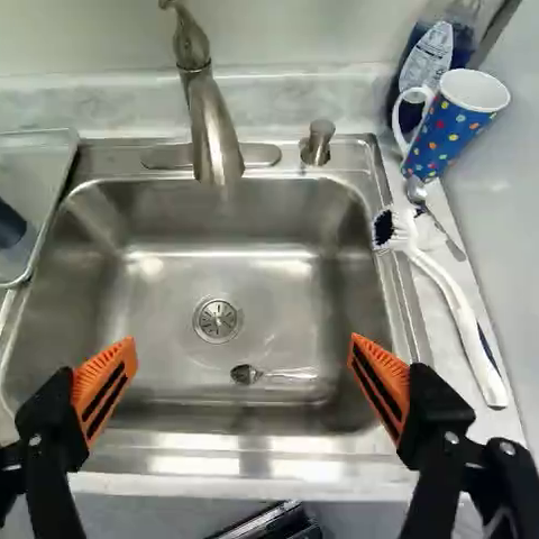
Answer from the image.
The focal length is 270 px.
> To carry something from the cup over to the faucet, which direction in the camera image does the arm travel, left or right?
Left.
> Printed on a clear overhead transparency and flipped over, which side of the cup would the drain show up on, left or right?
Right.
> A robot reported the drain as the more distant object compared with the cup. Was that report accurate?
Yes.
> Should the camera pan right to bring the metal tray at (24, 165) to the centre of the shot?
No.
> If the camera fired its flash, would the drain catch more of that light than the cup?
No.
